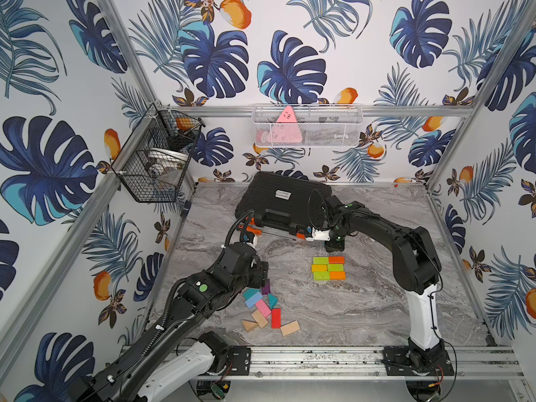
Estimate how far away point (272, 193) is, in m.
1.099
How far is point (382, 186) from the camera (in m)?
1.255
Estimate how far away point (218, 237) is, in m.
1.058
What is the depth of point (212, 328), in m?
0.829
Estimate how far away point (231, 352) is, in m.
0.771
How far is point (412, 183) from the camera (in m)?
1.278
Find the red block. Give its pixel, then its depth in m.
(276, 313), 0.861 m
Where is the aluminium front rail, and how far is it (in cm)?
(268, 362), 77.1 cm
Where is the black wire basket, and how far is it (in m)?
(153, 165), 0.846 m
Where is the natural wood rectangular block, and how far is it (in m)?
(286, 329), 0.815 m
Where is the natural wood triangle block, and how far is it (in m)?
(249, 325), 0.811 m
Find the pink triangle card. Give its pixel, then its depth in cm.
(286, 127), 94.0 cm
